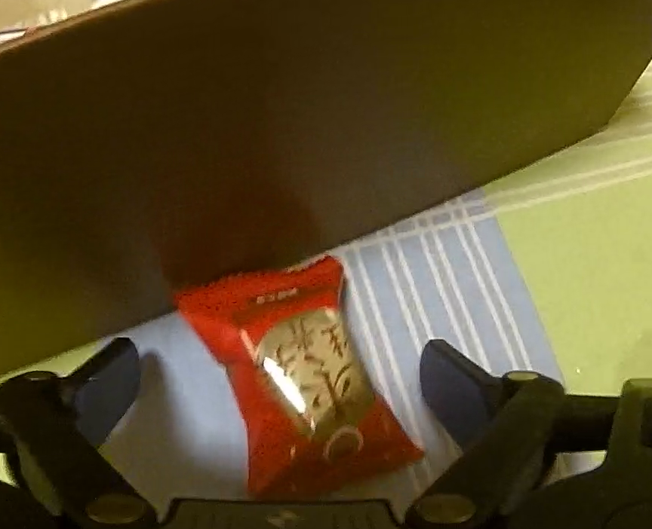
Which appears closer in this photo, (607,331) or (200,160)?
(200,160)

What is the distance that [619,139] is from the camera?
0.727 feet

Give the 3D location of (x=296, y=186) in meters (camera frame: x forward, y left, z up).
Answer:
(0.145, 0.008, 0.020)

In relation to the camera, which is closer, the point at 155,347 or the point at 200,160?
the point at 200,160

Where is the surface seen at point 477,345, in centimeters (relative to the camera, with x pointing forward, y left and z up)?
(18.0, -5.0, -2.7)

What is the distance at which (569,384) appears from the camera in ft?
0.576

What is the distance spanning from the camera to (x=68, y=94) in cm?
8.5

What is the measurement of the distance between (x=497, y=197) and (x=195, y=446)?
0.451 ft

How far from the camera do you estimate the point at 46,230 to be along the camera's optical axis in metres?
0.114

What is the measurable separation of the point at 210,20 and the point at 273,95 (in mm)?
27

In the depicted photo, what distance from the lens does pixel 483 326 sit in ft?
0.599

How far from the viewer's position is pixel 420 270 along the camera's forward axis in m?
0.190

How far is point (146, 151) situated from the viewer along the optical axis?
108mm

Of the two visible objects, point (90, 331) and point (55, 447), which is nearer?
point (55, 447)

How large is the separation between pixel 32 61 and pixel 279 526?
0.248 ft

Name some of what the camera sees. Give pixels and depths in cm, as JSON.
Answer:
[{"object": "red snack packet", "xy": [304, 373], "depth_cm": 14.8}, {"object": "desk", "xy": [595, 260], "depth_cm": 19.6}]

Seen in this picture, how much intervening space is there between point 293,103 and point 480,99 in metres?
0.059

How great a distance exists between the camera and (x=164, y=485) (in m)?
0.152
